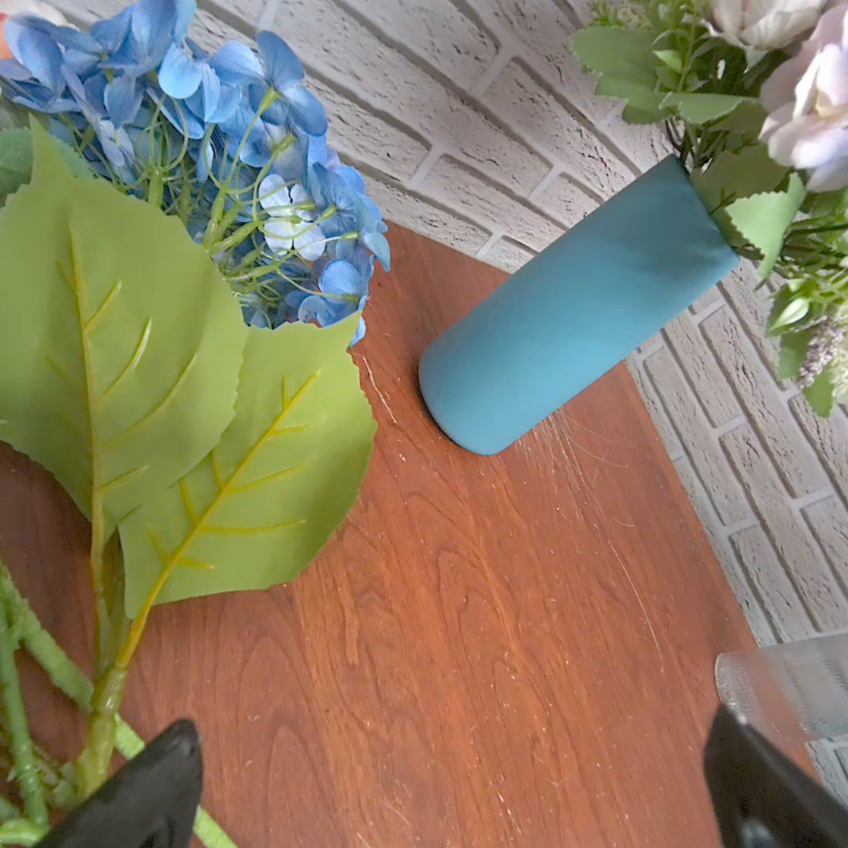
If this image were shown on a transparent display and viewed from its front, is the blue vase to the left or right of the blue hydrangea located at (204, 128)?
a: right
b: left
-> a
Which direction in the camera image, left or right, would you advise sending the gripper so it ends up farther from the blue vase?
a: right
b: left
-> b
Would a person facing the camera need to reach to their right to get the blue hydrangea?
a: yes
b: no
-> a
